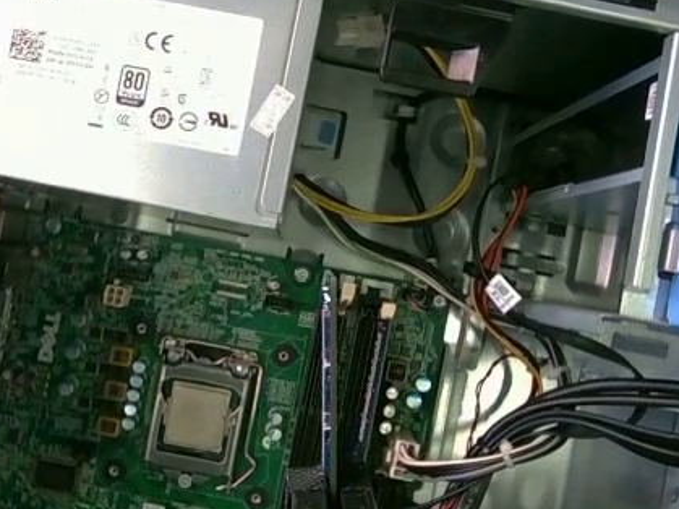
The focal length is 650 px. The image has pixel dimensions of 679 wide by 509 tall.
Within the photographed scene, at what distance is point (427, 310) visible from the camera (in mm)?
338

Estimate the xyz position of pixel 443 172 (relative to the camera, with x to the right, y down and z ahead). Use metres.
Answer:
(0.055, -0.044, 0.349)

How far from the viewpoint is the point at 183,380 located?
32.4cm

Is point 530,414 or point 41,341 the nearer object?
point 530,414

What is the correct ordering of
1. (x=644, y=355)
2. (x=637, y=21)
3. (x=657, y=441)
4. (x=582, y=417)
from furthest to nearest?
(x=644, y=355), (x=582, y=417), (x=657, y=441), (x=637, y=21)

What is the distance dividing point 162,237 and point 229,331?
6.0cm

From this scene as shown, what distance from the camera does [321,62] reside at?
1.133ft

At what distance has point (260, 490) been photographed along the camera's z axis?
329 millimetres

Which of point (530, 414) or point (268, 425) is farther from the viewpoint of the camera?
point (268, 425)

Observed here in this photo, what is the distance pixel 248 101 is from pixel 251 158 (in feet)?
0.056

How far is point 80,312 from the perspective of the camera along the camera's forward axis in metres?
0.322

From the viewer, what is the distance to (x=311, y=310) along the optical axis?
334mm

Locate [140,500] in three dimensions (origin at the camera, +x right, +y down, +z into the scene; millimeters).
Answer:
(-103, 126, 325)

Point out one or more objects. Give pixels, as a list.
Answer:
- ram (328,384)

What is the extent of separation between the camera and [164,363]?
325 millimetres

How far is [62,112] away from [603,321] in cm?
17.9

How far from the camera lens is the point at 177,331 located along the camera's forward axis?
328 millimetres

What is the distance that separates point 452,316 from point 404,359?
0.034m
